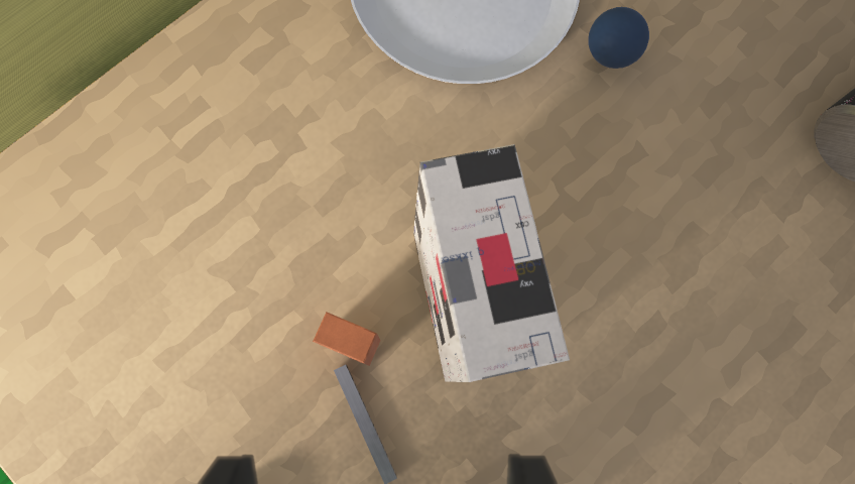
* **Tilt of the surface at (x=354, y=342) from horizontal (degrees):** 0
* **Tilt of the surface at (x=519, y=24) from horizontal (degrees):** 0
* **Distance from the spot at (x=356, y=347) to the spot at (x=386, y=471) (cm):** 9.6
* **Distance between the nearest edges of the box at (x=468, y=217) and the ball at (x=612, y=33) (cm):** 14.7
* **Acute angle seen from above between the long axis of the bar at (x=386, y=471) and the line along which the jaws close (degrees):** 64
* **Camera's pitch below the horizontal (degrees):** 77
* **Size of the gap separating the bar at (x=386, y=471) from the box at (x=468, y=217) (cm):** 5.5
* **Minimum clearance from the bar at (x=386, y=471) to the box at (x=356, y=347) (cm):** 0.5
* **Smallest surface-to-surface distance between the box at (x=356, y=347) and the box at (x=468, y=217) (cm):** 3.7
